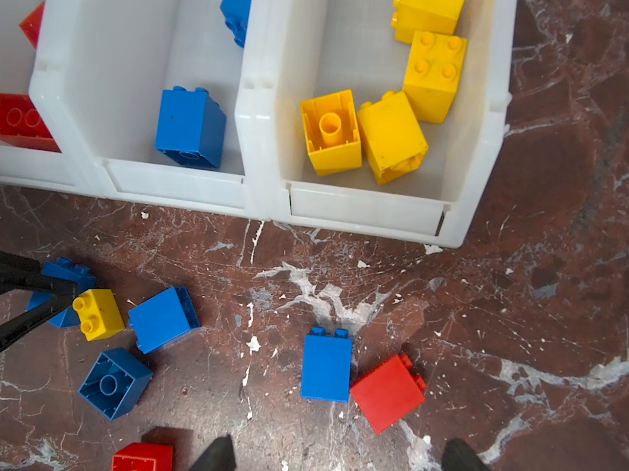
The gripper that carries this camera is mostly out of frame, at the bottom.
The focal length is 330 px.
(1) Lateral offset, tool tip to the red brick at (387,393)?
Solution: Right 31 millimetres.
(2) how much left or right till im lined up with the small yellow brick at (98,314)
Solution: Left 171 millimetres.
(3) Are my fingertips within 280 millimetres of the blue brick at (327,367)?
Solution: Yes.
